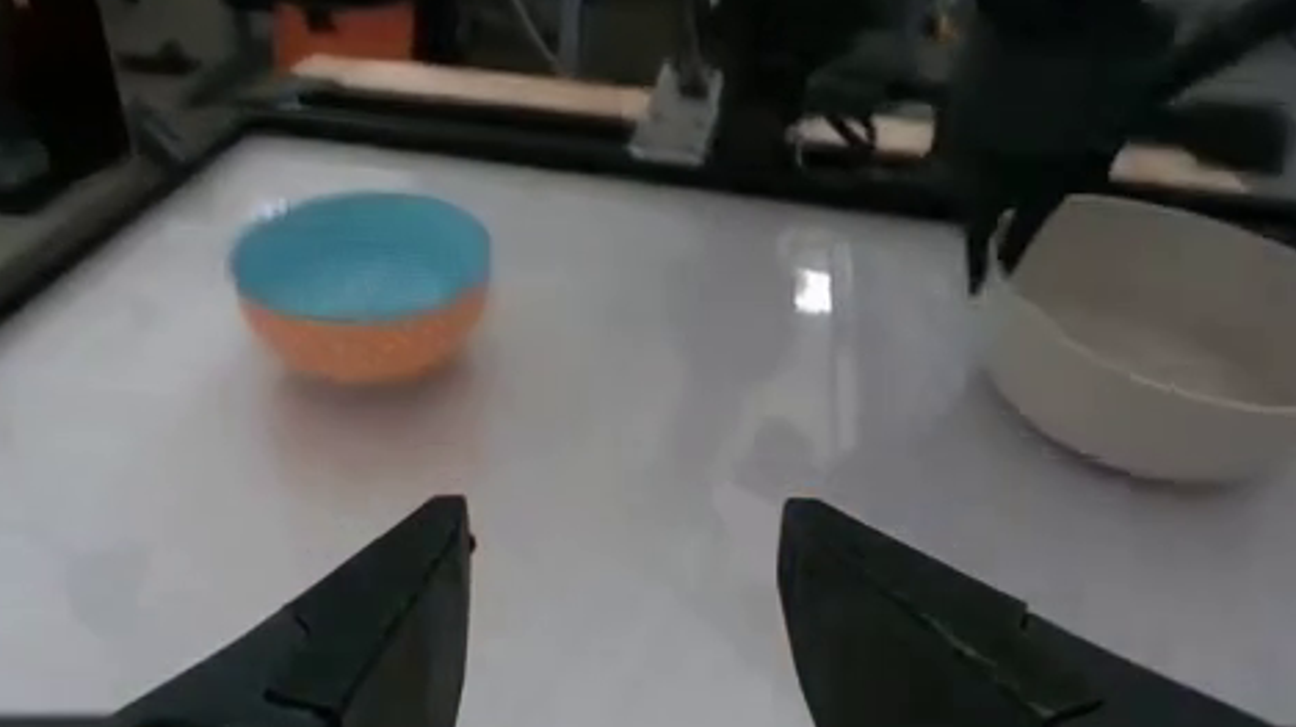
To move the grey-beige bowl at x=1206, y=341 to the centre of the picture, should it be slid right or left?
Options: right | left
left
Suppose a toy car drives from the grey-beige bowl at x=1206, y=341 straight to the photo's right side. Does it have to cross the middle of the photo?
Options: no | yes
no
